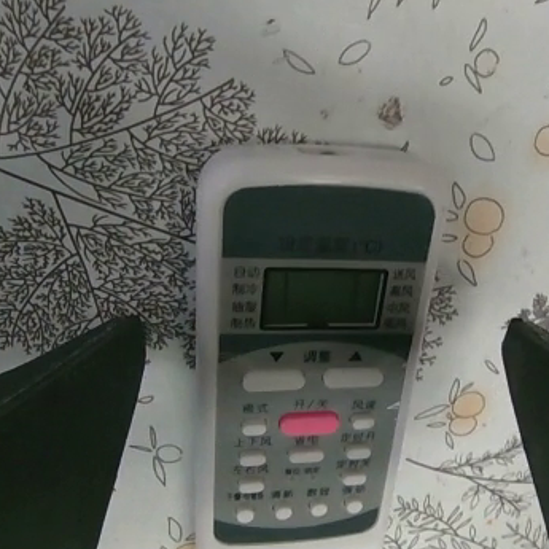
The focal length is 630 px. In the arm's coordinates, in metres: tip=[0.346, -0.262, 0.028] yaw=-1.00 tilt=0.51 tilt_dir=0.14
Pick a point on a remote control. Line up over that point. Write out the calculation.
Remote control: pixel (315, 234)
Spot straight below the gripper: (324, 335)
Offset right in the image ≈ -0.003 m
Offset up in the image ≈ 0.028 m
Image right, in the arm's axes = (cos(yaw), sin(yaw)) = (cos(-1.00), sin(-1.00)) = (0.540, -0.841)
Image up, in the arm's axes = (-sin(yaw), cos(yaw)) = (0.841, 0.540)
Move = offset right * image right + offset up * image up = -0.003 * (0.540, -0.841) + 0.028 * (0.841, 0.540) = (0.022, 0.018) m
Target = tip + move = (0.346, -0.262) + (0.022, 0.018) = (0.368, -0.244) m
Length of the move = sqrt(0.022^2 + 0.018^2) = 0.028 m
Already lined up (within 0.02 m)? 0.028 >= 0.02, so no
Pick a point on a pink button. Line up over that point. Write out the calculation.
Pink button: pixel (301, 422)
Spot straight below the gripper: (324, 335)
Offset right in the image ≈ -0.007 m
Offset up in the image ≈ -0.020 m
Image right, in the arm's axes = (cos(yaw), sin(yaw)) = (cos(-1.00), sin(-1.00)) = (0.540, -0.841)
Image up, in the arm's axes = (-sin(yaw), cos(yaw)) = (0.841, 0.540)
Move = offset right * image right + offset up * image up = -0.007 * (0.540, -0.841) + (-0.020) * (0.841, 0.540) = (-0.021, -0.005) m
Target = tip + move = (0.346, -0.262) + (-0.021, -0.005) = (0.325, -0.267) m
Length of the move = sqrt((-0.021)^2 + (-0.005)^2) = 0.022 m
Already lined up (within 0.02 m)? 0.022 >= 0.02, so no
